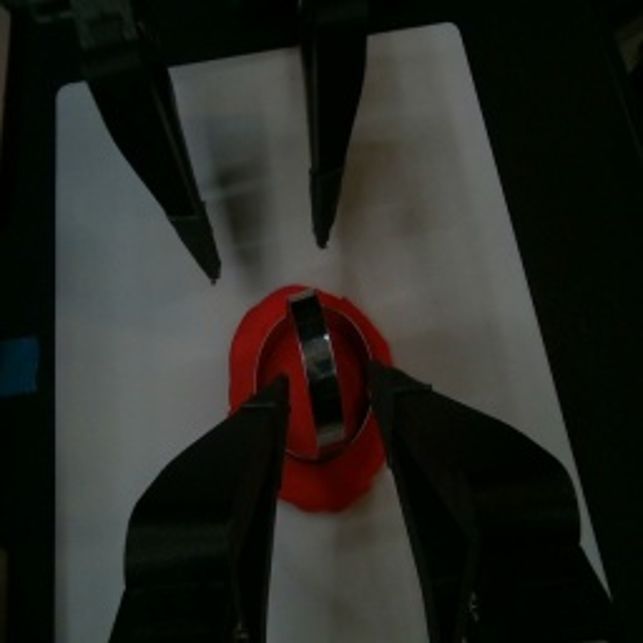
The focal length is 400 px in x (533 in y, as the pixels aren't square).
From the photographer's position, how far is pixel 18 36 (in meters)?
0.272

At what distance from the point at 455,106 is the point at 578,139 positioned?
3.40 inches

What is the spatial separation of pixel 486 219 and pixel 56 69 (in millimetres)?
298

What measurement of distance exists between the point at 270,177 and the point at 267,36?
0.086m

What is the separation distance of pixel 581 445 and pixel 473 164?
0.477ft

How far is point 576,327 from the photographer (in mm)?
241

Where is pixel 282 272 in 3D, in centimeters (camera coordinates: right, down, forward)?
(-2.5, -2.4, 24.2)

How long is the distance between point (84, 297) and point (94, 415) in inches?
2.16

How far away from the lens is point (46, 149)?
25.5 cm

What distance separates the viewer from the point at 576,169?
0.862ft

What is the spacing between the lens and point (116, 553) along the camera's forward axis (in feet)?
0.684

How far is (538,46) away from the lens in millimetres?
283

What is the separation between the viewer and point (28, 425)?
0.222 metres

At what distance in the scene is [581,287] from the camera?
24.6 centimetres

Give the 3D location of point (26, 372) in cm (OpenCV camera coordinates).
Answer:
(-17.3, 2.1, 22.7)

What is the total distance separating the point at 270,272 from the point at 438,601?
173 mm

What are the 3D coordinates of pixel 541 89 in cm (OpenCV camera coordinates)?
(15.4, -12.4, 27.5)

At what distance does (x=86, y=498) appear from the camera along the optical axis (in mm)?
214
